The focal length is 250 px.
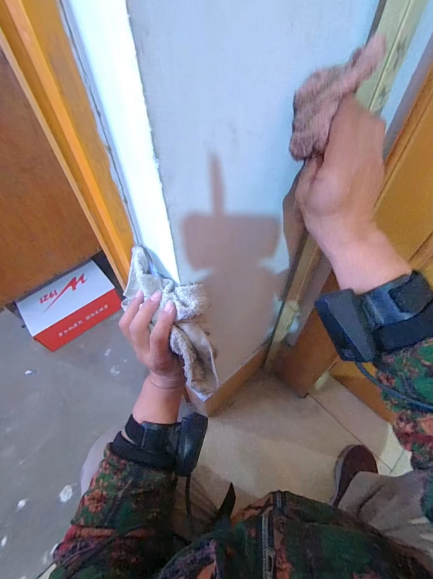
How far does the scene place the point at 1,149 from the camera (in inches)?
24.56

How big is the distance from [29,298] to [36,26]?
0.969 meters

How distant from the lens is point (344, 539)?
229mm

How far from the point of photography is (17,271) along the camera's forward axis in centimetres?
84.0

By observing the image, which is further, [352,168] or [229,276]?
[229,276]

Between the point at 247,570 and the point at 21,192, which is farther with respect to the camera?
the point at 21,192

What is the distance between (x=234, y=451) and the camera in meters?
0.741

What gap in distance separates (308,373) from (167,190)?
2.617ft

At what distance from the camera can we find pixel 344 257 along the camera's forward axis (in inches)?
9.78

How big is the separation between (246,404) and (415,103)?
2.609 feet

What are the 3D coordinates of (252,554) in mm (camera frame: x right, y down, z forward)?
(31, 234, 220)

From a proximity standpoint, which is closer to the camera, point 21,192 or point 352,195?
point 352,195

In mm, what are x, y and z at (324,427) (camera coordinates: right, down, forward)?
(334, 427, 777)

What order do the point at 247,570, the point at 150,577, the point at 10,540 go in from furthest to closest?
the point at 10,540 → the point at 150,577 → the point at 247,570

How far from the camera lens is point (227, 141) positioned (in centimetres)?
21.0

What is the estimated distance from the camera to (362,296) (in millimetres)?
244

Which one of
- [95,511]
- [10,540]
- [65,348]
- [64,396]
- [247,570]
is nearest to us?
[247,570]

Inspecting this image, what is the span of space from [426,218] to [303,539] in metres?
0.362

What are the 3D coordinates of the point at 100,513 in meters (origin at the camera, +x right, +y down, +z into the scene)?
(-0.127, 0.245, 0.270)

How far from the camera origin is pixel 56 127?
0.715ft

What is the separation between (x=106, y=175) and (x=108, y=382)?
0.809 metres

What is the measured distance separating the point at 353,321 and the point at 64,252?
3.195 ft

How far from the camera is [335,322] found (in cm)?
23.7
